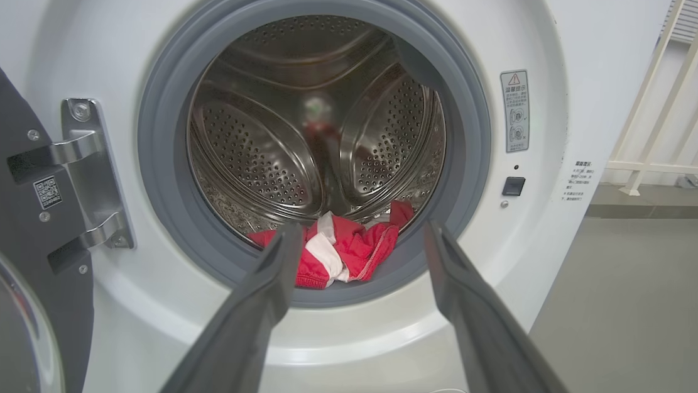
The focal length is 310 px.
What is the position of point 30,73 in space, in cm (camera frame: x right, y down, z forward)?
(-23.4, -9.1, 22.3)

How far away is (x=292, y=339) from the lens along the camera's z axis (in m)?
0.390

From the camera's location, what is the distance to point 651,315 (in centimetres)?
80.4

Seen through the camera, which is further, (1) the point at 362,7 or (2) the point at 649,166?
(2) the point at 649,166

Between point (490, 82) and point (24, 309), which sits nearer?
point (24, 309)

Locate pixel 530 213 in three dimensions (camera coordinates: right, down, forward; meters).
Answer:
(0.212, 0.020, 0.345)

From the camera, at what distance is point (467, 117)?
0.956 feet

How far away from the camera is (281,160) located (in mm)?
677

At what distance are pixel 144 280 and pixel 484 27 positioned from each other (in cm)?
41.3

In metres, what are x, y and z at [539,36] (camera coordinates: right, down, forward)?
(0.168, -0.141, 0.260)

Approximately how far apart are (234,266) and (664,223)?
6.189 ft

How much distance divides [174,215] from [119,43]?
5.91 inches

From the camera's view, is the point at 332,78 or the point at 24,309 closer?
the point at 24,309

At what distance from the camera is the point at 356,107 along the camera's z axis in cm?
60.9

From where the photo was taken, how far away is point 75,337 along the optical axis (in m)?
0.248

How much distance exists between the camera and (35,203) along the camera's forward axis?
20.9 centimetres

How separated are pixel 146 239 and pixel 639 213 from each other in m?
1.812

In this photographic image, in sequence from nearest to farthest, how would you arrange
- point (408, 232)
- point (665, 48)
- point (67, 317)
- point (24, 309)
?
point (24, 309) → point (67, 317) → point (408, 232) → point (665, 48)

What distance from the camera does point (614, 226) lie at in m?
1.278

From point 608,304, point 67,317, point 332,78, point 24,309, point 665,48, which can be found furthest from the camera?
point 665,48

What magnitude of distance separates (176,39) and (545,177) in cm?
37.1

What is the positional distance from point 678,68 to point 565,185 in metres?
1.529

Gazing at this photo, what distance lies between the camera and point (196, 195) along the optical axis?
33.4 centimetres
